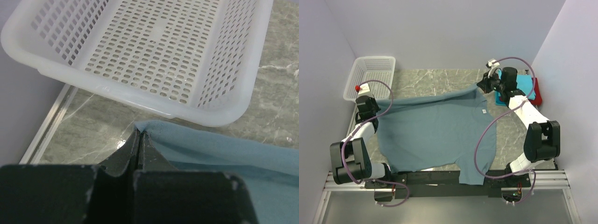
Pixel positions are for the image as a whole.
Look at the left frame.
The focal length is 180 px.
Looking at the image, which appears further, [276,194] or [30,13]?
[276,194]

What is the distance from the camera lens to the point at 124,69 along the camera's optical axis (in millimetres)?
291

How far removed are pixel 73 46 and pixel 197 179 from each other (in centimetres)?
29.4

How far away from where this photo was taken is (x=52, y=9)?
0.231 metres

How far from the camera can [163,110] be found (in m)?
0.166

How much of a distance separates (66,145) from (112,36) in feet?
0.631

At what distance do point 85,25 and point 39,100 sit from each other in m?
0.137

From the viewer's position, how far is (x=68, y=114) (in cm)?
27.5

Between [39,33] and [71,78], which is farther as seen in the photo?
[39,33]

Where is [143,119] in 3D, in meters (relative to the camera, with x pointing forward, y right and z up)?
(0.272, -0.007, -0.009)

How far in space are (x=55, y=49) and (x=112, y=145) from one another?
0.504 ft

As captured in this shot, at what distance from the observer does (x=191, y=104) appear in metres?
0.273

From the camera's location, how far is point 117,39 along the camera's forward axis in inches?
12.15

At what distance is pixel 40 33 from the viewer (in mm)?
224

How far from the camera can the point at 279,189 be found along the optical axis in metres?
0.243

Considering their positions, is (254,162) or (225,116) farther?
(254,162)

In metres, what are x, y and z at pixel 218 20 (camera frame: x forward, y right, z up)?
(0.321, 0.124, 0.165)
